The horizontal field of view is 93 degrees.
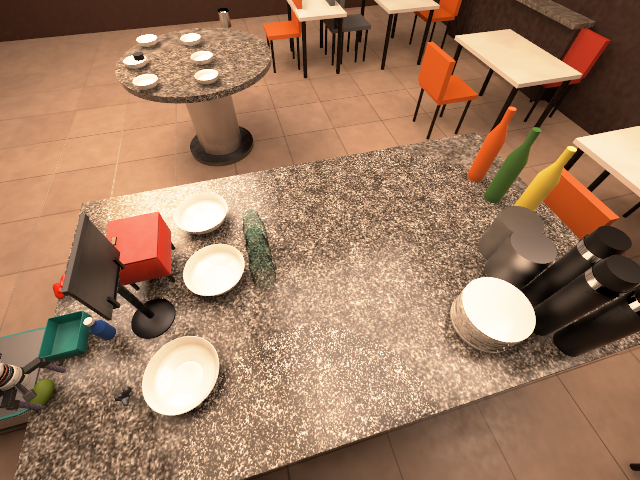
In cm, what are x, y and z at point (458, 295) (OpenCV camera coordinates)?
(57.8, 23.2, 126.5)

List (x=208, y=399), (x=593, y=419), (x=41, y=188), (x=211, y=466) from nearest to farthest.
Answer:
1. (x=211, y=466)
2. (x=208, y=399)
3. (x=593, y=419)
4. (x=41, y=188)

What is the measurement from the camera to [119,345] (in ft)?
3.88

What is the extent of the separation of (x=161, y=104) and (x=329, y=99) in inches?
84.75

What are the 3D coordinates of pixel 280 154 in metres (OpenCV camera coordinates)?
(-0.430, -0.930, 3.296)

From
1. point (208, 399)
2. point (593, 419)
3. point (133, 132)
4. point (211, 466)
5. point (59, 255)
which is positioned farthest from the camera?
point (133, 132)

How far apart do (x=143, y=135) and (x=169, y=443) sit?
347.4cm

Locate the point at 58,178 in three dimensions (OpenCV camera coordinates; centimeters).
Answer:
(-264.3, -62.2, 306.4)

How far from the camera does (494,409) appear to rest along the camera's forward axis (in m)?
1.87

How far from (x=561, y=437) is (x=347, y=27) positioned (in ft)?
15.78

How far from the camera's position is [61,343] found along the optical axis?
1.18m

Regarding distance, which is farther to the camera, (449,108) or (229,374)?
(449,108)

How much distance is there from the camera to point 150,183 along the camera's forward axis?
9.927 ft

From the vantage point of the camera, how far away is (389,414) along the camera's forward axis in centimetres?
104.8

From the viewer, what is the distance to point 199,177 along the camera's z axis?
3079 mm

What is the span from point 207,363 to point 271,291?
1.208ft

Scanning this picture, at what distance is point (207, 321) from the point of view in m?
1.24

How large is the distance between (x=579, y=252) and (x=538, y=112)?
146.69 inches

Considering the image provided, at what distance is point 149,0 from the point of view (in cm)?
504.1

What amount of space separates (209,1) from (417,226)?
6020 mm

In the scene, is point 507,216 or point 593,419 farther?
point 593,419

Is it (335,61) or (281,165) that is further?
(335,61)

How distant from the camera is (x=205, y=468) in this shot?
3.147ft
